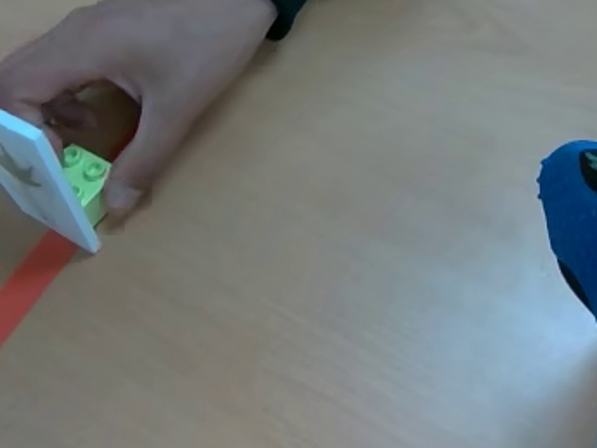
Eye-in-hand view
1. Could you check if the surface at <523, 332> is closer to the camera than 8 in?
no
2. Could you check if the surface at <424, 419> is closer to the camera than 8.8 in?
no
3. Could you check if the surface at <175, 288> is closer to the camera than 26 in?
yes
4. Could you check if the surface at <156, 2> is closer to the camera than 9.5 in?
no
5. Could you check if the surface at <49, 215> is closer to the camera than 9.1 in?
no
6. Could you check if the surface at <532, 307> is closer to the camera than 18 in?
yes
